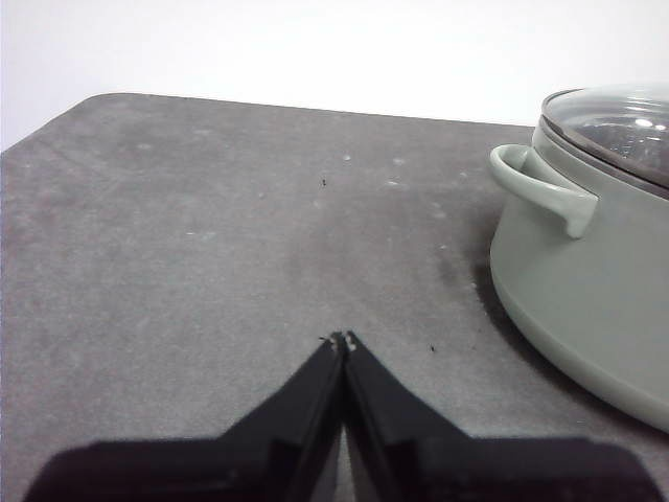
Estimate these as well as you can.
1. Estimate how far from the lens the spot at (531, 215) is.
0.290 m
2. what's the real distance the spot at (531, 215) to the spot at (384, 292)
0.123 m
3. Between the spot at (402, 82) and the spot at (551, 135), which is at greater depth?
the spot at (402, 82)
4. I need to know which of the spot at (391, 99) and the spot at (384, 292) is farther from the camera.
the spot at (391, 99)
5. Work out how far the spot at (176, 114) is from the camera's viewpoint.
0.680 m
